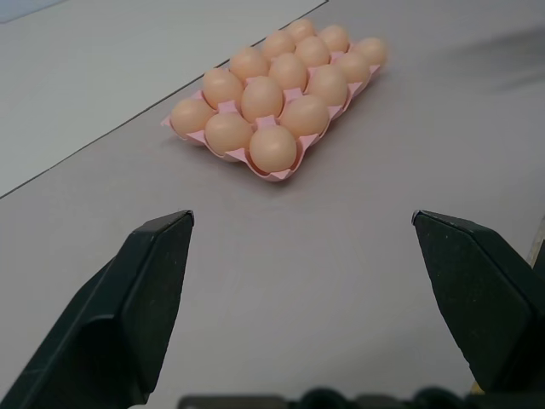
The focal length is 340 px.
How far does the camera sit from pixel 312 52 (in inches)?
13.65

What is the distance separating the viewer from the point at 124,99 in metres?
0.381

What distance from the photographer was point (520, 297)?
6.1cm

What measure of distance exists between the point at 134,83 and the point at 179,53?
81mm

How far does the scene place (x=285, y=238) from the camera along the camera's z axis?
25.3 cm

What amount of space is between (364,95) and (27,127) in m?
0.369

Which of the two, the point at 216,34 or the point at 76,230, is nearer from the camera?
the point at 76,230

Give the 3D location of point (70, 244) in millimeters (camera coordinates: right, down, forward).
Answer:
(-160, 30, 262)

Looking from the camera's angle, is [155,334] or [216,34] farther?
[216,34]

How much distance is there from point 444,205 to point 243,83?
0.729ft

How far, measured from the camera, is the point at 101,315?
0.058m

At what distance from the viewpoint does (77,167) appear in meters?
0.316

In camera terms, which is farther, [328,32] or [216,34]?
[216,34]

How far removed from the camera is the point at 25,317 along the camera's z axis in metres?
0.228

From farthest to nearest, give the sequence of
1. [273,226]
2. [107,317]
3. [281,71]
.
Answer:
1. [281,71]
2. [273,226]
3. [107,317]

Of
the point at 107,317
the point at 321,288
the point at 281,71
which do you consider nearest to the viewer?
the point at 107,317

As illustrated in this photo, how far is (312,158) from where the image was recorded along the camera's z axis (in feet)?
1.023

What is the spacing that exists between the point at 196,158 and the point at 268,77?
0.341ft

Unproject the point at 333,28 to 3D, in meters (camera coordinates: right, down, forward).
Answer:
(0.069, -0.200, 0.376)

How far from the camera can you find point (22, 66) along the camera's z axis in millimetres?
445

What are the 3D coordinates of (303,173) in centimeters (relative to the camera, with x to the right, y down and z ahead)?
(2.8, -2.9, 30.0)

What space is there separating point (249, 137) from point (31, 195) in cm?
20.2

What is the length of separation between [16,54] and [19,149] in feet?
0.760
